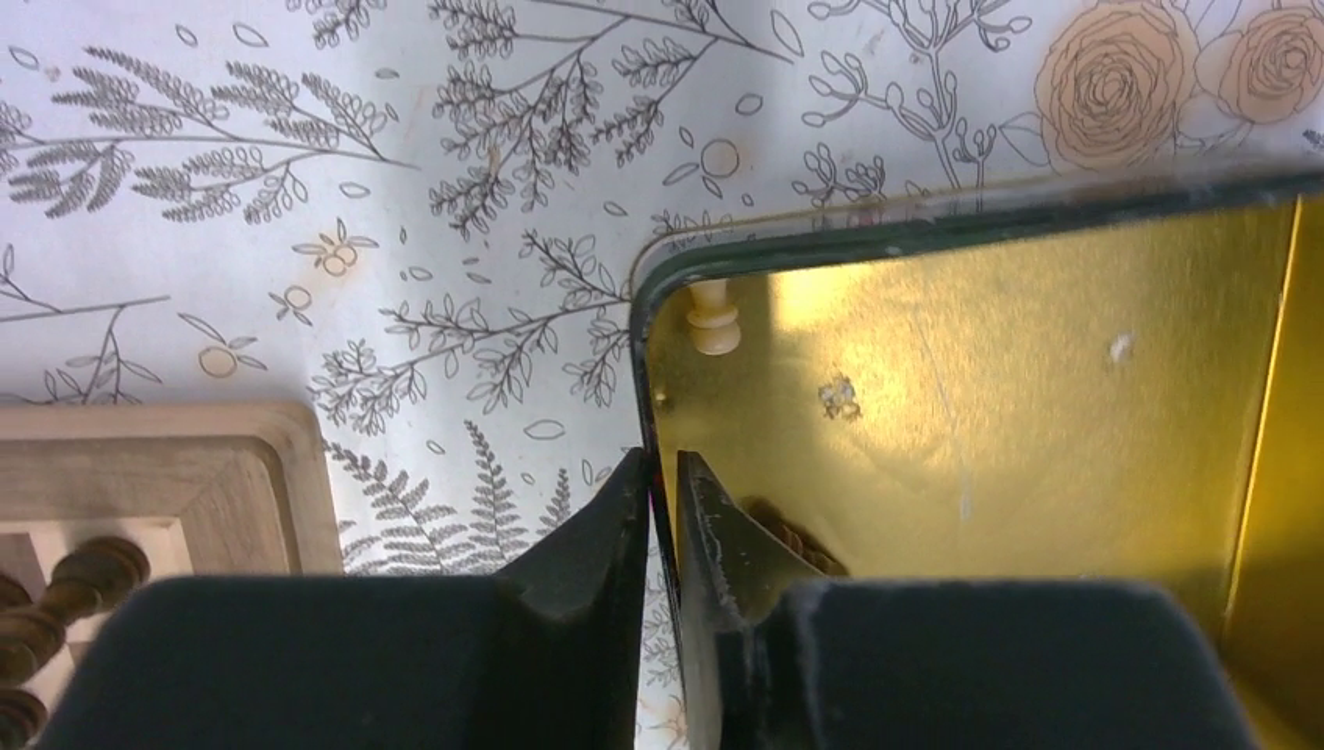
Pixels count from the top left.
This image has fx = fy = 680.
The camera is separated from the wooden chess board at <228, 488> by 15.2 centimeters.
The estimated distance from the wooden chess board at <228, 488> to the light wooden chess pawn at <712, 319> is 11.8 centimeters.
